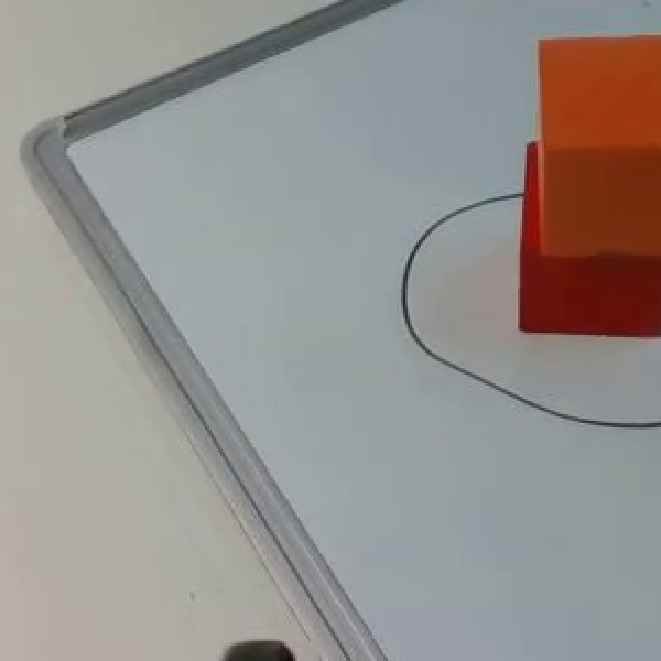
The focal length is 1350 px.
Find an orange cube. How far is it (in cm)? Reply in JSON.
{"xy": [622, 98], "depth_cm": 41.8}
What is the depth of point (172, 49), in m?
0.625
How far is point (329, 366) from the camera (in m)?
0.493
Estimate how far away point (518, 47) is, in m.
0.597
